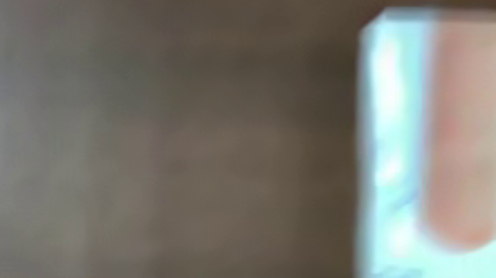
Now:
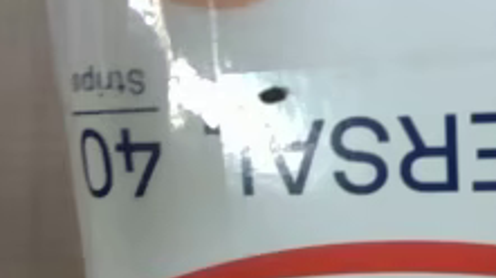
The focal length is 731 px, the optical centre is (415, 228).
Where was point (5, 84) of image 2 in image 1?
out of view
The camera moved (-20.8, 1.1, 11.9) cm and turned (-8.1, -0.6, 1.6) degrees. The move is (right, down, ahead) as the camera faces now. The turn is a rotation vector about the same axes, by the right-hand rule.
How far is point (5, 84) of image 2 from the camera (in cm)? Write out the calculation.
In image 1: out of view, so can't triangulate
Depth ≈ 12.5 cm
